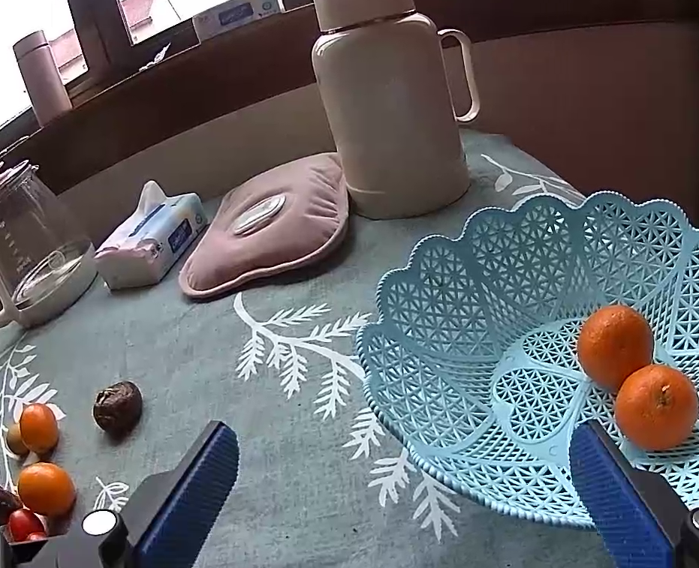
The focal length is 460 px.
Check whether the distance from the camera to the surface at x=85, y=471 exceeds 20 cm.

Yes.

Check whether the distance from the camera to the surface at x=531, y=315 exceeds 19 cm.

Yes.

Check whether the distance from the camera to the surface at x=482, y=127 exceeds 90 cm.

No.

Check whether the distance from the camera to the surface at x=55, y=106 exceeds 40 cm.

Yes.

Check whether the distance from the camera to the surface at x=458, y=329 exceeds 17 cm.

Yes.

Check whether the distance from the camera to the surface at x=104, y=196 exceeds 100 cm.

No.

